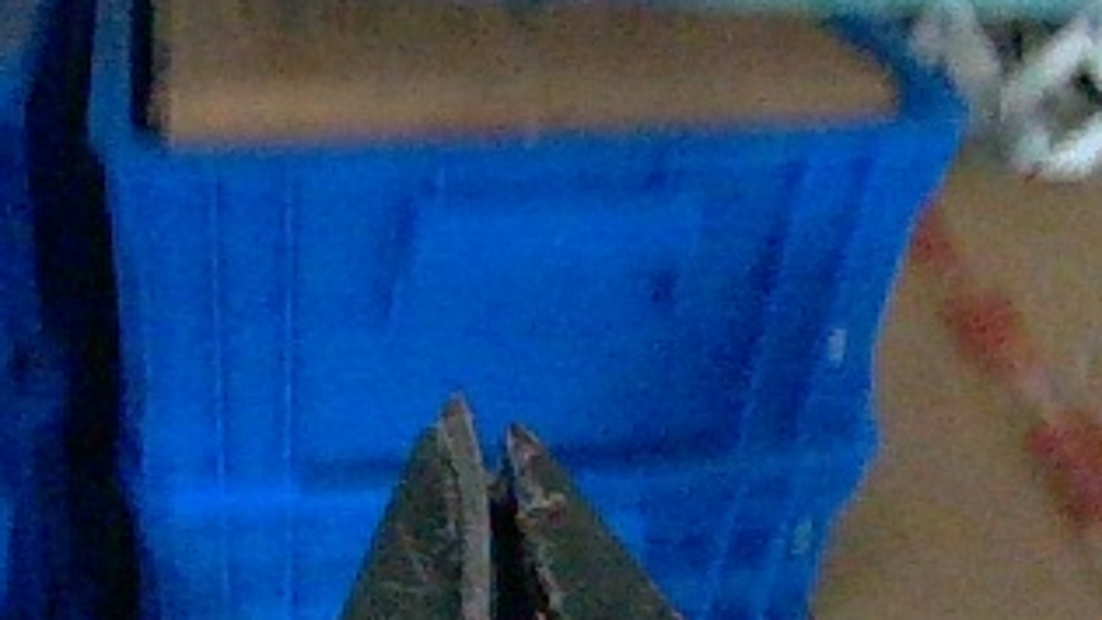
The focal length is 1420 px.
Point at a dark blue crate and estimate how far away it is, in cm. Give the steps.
Location: (652, 299)
Endpoints: (117, 244), (890, 277)
Apparent size = √((890 − 117)² + (277 − 244)²) = 774 px
Physical size ≈ 30.5 cm
Depth = focal length × physical size ÷ apparent size = 1420 × 30.5 ÷ 774 = 56.0 cm
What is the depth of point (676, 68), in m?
0.57
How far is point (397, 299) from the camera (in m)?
0.53
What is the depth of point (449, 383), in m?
0.56
